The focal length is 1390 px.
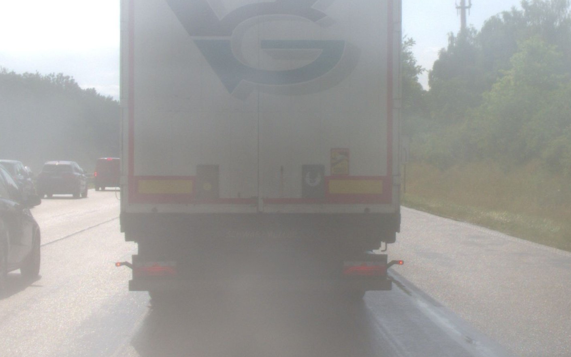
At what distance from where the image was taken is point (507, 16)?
1208 cm

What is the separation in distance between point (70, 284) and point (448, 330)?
3.47 metres

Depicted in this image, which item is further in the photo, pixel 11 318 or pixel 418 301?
pixel 11 318

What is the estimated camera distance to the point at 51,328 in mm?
12268

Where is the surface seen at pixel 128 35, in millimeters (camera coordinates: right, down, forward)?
(-1437, -1298, 12656)

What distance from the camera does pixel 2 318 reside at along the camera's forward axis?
1331 centimetres

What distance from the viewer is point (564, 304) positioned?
15.0 m

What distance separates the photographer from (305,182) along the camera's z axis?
12.6 m

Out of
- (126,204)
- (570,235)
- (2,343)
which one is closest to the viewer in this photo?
(2,343)

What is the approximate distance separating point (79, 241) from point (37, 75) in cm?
150

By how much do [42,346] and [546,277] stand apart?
30.4ft

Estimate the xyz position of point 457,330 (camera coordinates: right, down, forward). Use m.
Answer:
(1.58, 1.39, 12.74)

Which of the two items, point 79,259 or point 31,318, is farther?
point 31,318

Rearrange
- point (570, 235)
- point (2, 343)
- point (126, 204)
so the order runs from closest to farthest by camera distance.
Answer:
point (2, 343) < point (126, 204) < point (570, 235)

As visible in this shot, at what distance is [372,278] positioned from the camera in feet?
41.2

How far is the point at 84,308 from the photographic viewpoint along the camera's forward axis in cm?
1213

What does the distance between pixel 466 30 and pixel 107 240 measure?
144 inches

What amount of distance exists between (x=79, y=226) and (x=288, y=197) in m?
1.90

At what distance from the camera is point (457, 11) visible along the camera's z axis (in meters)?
12.3

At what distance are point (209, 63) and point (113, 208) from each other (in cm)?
155

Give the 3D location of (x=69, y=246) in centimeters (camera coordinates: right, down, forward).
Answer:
(-188, 59, 1208)

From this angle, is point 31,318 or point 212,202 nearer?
point 212,202

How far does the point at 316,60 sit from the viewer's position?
1236 cm
